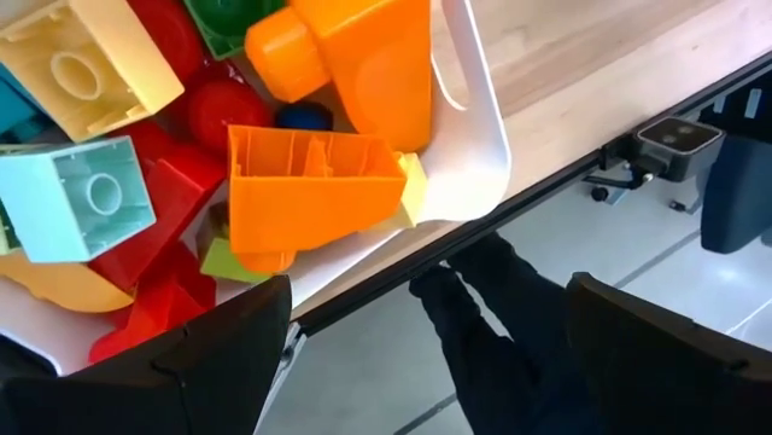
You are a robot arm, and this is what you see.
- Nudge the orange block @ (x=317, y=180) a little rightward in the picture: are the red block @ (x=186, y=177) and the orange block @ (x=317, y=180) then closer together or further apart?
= further apart
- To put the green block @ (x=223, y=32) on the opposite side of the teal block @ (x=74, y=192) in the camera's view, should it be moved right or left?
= left
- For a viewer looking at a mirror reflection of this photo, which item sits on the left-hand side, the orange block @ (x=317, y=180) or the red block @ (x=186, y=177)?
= the orange block
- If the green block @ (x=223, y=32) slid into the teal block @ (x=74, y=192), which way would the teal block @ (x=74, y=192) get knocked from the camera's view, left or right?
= left
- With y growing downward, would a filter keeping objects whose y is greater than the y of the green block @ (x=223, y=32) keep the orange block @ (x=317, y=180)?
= yes
